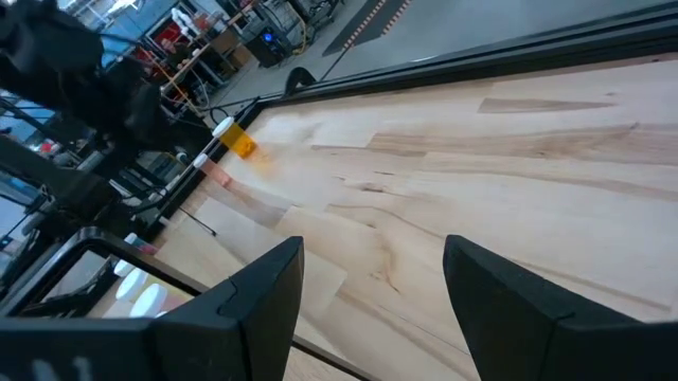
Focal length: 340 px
Operator: How deep is the white cap at (x=146, y=307) relative to the fingertips, in the gripper's pointing direction (m)? Use a full sentence.
Robot: Moving straight along its axis, the tool tip reaches the level of the white cap at (x=146, y=307) after 0.115 metres.
Operator: camera view, up or down, to get the fingers pointed at the white cap at (x=146, y=307)
Use a full sentence.
Robot: In the wrist camera image, pointing straight at the white cap at (x=146, y=307) requires the gripper to move down.
Operator: By how much, and which way, is the white cap at (x=146, y=307) off to the side of the gripper (m)? Use a full sentence.
Robot: The lateral shift required before the jaws line up with the white cap at (x=146, y=307) is 0.159 metres to the left.
